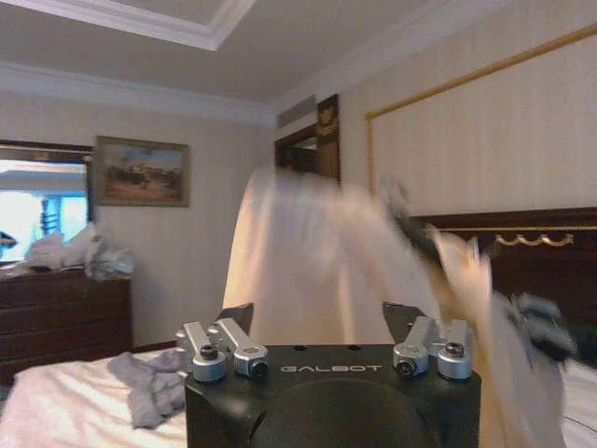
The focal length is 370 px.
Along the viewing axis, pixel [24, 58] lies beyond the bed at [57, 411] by 1.7 m.
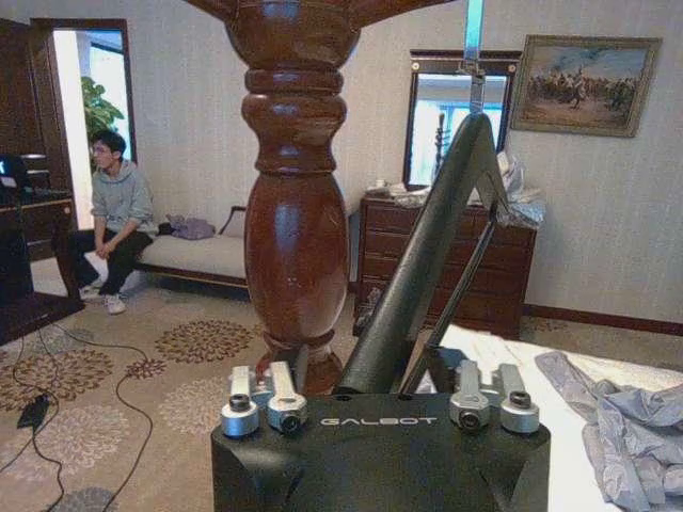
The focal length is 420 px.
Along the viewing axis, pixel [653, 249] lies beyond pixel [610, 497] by 2.2 m.
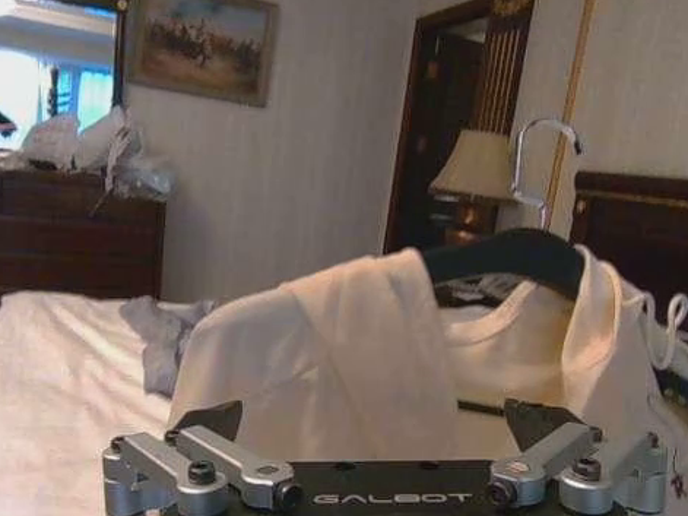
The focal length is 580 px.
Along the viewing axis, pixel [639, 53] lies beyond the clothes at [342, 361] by 1.9 m.
